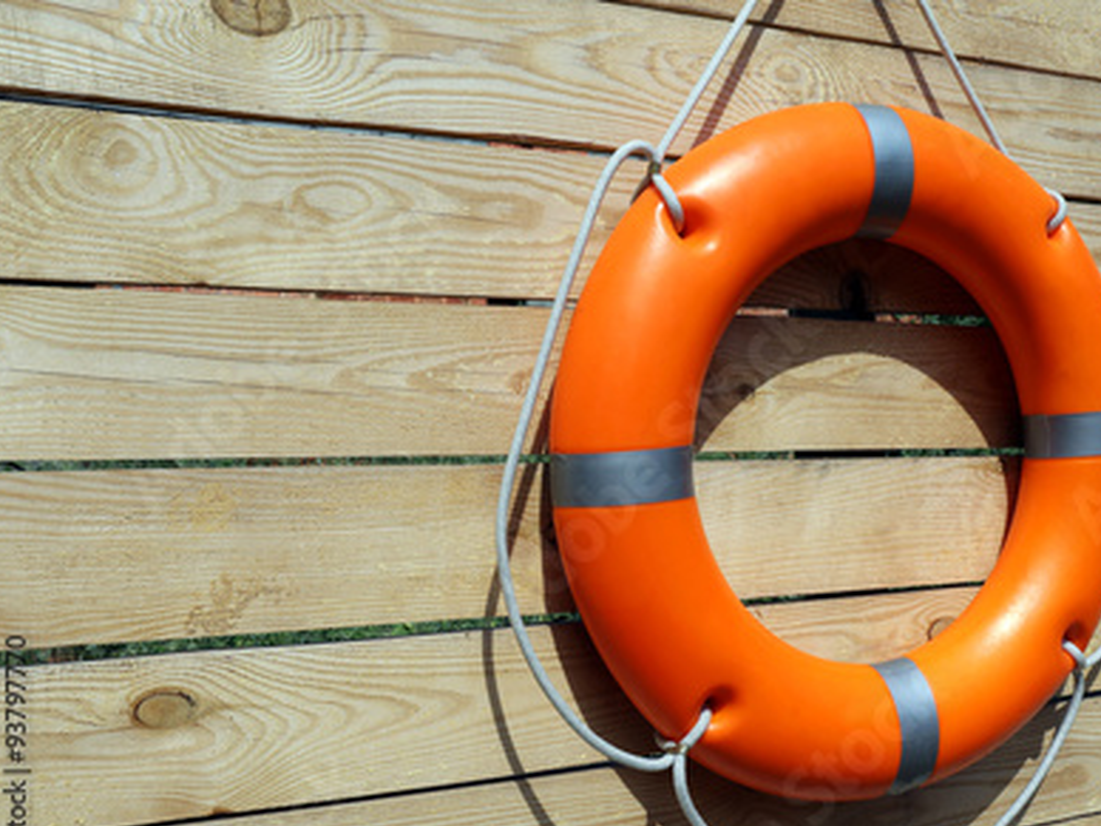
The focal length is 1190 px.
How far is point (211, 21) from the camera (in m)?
1.143
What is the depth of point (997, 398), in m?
1.465
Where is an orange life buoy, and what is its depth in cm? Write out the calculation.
Location: (659, 407)
Endpoints: (818, 793), (852, 106)
Size in the image = √((852 − 818)² + (793 − 106)²) = 688 px
Physical size ≈ 71.0 cm
Depth = focal length × physical size ÷ size in the image = 1190 × 71.0 ÷ 688 = 122.8 cm
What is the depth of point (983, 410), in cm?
145.8
